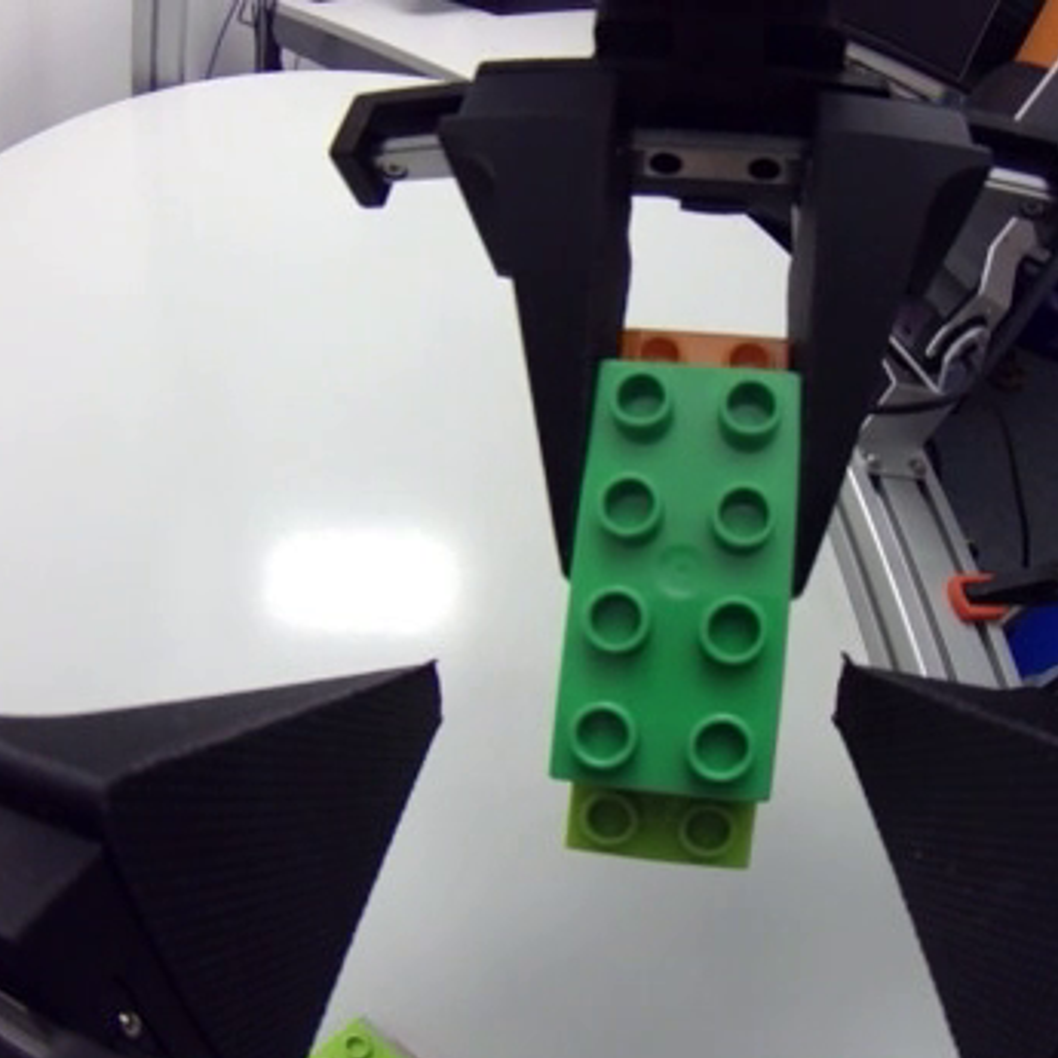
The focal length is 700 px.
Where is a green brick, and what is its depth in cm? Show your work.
Location: (682, 553)
Edges: (659, 793), (701, 369)
Span in the image = sqrt((701 - 659)^2 + (793 - 369)^2) = 426 px
Actual span: about 6.2 cm
Distance = focal length * actual span / span in the image = 700 * 6.2 / 426 = 10.2 cm
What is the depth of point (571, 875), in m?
0.264
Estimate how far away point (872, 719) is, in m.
0.098
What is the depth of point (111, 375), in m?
0.339
